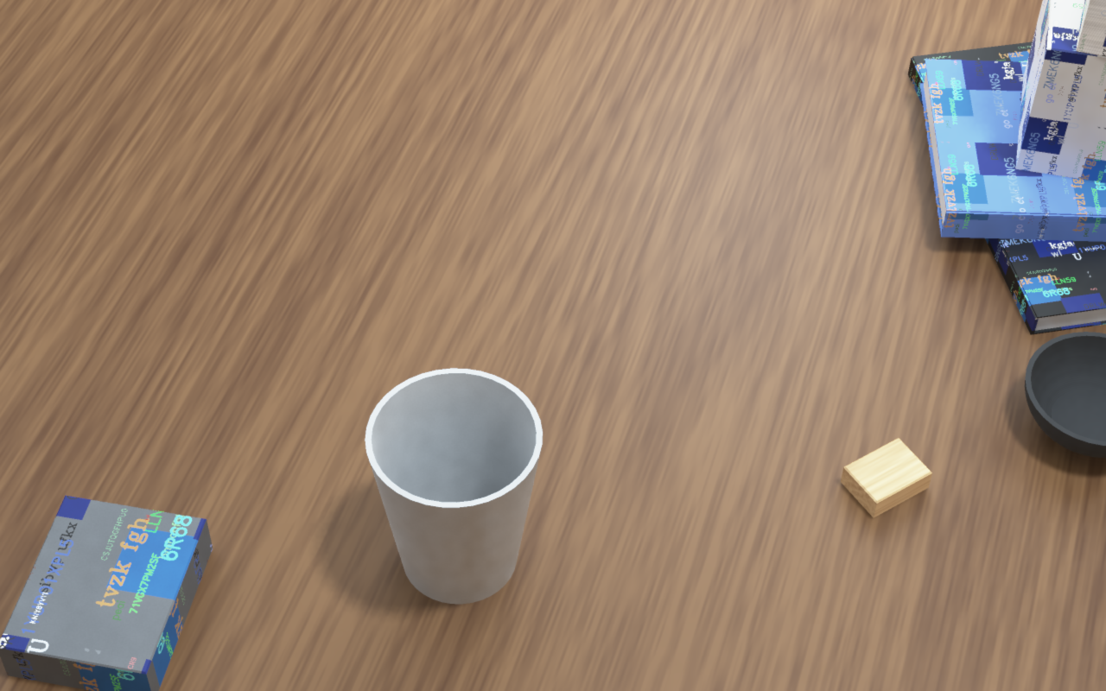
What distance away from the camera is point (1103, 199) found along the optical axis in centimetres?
114.8

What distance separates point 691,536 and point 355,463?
0.19 metres

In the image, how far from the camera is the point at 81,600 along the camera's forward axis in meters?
0.97

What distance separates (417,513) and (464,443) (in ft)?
0.27

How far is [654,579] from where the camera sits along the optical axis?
3.318 ft

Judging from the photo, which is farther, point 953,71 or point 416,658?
point 953,71

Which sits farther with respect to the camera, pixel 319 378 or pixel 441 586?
pixel 319 378

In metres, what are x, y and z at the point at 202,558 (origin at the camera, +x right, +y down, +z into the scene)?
(-0.182, 0.111, 1.005)

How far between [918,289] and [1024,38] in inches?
9.93

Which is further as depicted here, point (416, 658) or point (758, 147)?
point (758, 147)

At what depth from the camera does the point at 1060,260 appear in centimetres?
114.4

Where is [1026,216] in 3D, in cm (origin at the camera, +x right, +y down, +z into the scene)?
(28.0, -7.6, 114.1)

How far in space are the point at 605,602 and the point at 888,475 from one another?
6.71 inches

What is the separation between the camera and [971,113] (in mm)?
1196

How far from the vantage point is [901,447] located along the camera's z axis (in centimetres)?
105.1

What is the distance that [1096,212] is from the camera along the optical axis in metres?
1.14

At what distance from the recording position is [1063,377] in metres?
1.09
